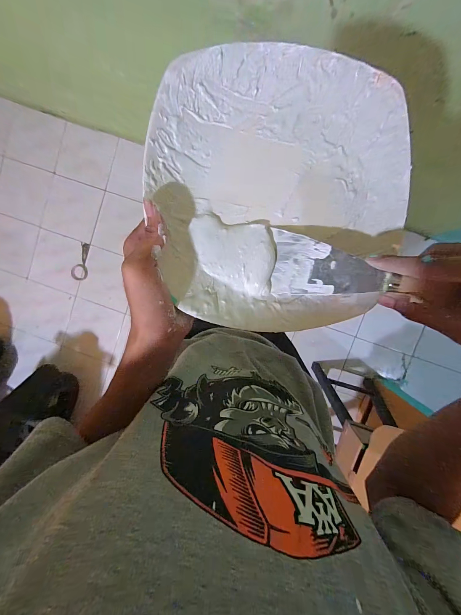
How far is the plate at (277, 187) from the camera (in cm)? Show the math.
Opposite edges: (277, 42), (277, 332)
True span ≈ 26.5 cm
Span in the image = 332 − 42 = 290 px
Focal length ≈ 260 px
Distance from the camera = focal length × true span ÷ span in the image = 260 × 26.5 ÷ 290 = 23.8 cm
